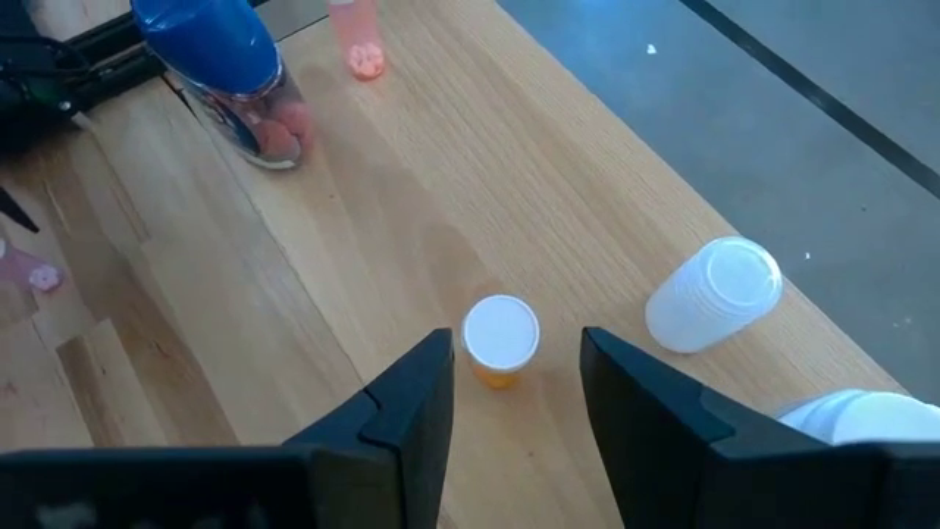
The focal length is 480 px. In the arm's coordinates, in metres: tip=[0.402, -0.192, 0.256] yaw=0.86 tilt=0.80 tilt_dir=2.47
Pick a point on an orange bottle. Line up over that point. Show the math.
Orange bottle: pixel (500, 338)
Going straight down, the gripper lands at: (512, 416)
Gap right in the image ≈ -0.006 m
Gap up in the image ≈ 0.017 m
Image right, in the arm's axes = (cos(yaw), sin(yaw)) = (cos(0.86), sin(0.86)) = (0.652, 0.758)
Image up, in the arm's axes = (-sin(yaw), cos(yaw)) = (-0.758, 0.652)
Move = gap right × image right + gap up × image up = -0.006 × (0.652, 0.758) + 0.017 × (-0.758, 0.652) = (-0.017, 0.007) m
Goal = tip + move = (0.402, -0.192) + (-0.017, 0.007) = (0.385, -0.185) m
Length of the move = √((-0.017)² + 0.007²) = 0.018 m
Lined up before the move (within 0.02 m)? 0.018 < 0.02, so yes
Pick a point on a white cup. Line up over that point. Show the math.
White cup: pixel (716, 291)
Going straight down, the gripper lands at: (512, 416)
Gap right in the image ≈ 0.072 m
Gap up in the image ≈ 0.036 m
Image right, in the arm's axes = (cos(yaw), sin(yaw)) = (cos(0.86), sin(0.86)) = (0.652, 0.758)
Image up, in the arm's axes = (-sin(yaw), cos(yaw)) = (-0.758, 0.652)
Move = gap right × image right + gap up × image up = 0.072 × (0.652, 0.758) + 0.036 × (-0.758, 0.652) = (0.020, 0.078) m
Goal = tip + move = (0.402, -0.192) + (0.020, 0.078) = (0.422, -0.114) m
Length of the move = √(0.020² + 0.078²) = 0.081 m
Lined up before the move (within 0.02 m)? 0.081 ≥ 0.02, so no
